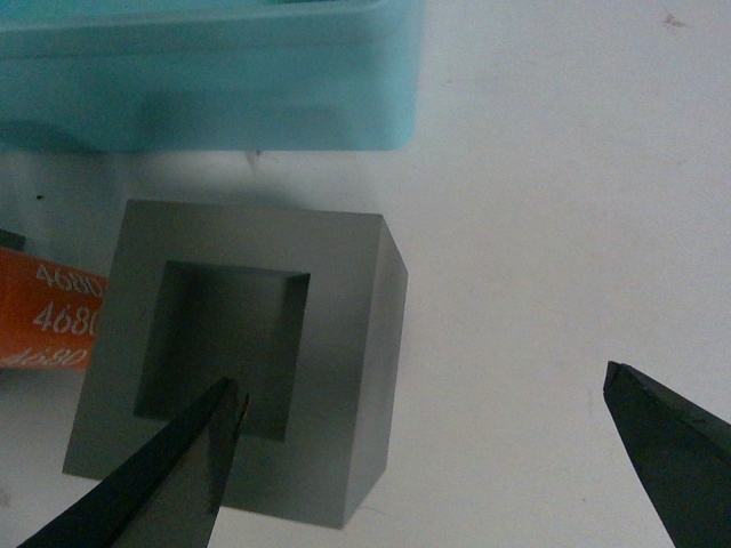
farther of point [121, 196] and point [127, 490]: point [121, 196]
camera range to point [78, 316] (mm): 188
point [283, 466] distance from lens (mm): 124
